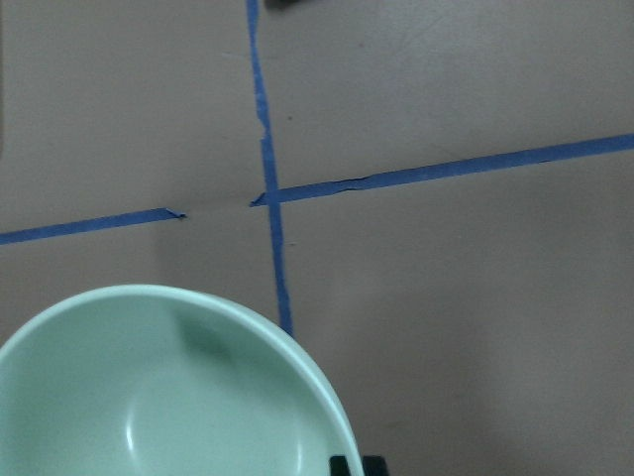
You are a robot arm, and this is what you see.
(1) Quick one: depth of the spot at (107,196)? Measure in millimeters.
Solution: I'd say 380 mm.
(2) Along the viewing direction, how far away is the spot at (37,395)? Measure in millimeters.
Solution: That's 177 mm.
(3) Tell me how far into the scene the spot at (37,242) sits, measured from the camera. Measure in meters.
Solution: Depth: 0.393 m.
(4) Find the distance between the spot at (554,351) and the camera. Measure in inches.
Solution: It's roughly 11.7 in from the lens.
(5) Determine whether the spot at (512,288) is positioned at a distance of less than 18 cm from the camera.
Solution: No.
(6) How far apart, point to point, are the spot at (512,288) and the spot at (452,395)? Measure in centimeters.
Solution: 8.3 cm
